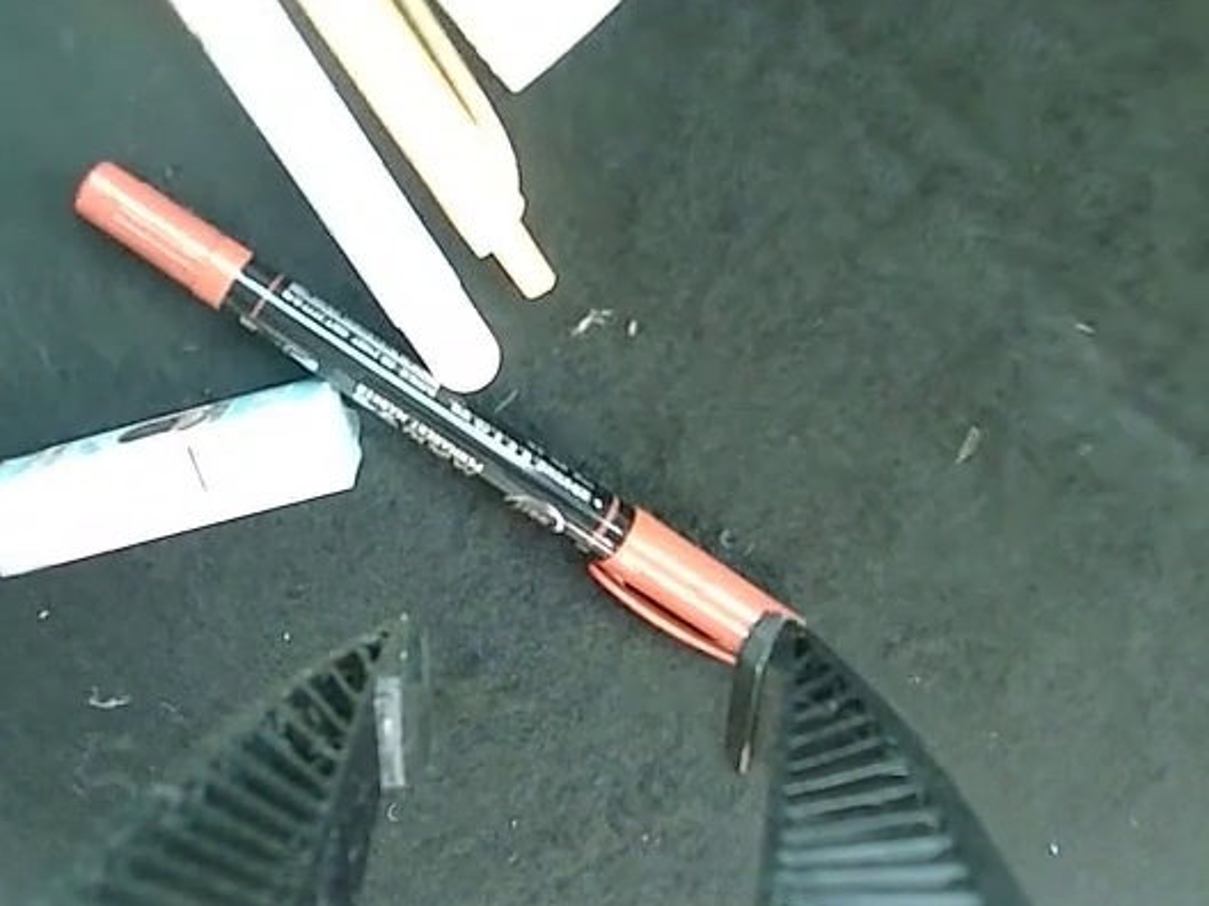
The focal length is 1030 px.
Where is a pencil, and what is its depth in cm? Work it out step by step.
Position in the image: (433, 104)
Opposite edges: (386, 128), (468, 70)
Size in pixels = sqrt((468 - 386)^2 + (128 - 70)^2) = 100 px
Physical size ≈ 1.6 cm
Distance from the camera = focal length * physical size / size in pixels = 1030 * 1.6 / 100 = 16.5 cm
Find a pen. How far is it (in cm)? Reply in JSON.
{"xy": [433, 412], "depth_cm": 18.1}
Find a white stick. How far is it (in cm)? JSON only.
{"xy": [328, 161], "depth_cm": 16.7}
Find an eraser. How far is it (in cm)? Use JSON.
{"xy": [168, 477], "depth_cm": 17.1}
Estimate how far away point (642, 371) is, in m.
0.186
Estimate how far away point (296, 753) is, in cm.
10.8
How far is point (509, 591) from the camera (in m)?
0.199
